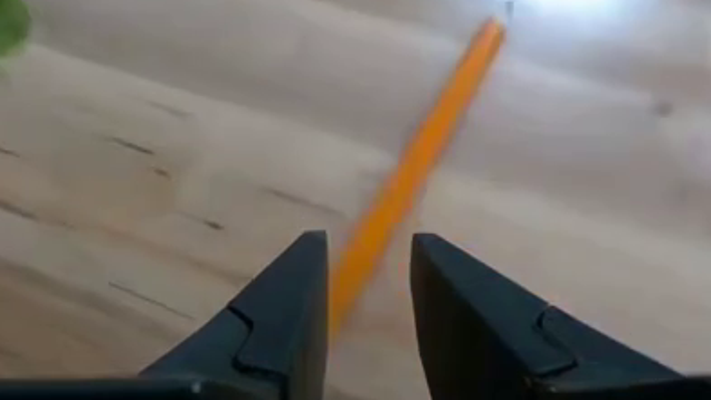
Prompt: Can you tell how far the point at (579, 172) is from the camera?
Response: 6.7 in

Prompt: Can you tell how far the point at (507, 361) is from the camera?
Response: 2.6 in

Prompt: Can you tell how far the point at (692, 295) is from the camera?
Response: 6.2 in

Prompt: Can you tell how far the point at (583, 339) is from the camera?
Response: 2.7 in

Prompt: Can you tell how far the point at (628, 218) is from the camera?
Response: 6.5 in

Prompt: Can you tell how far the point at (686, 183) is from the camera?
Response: 6.8 in

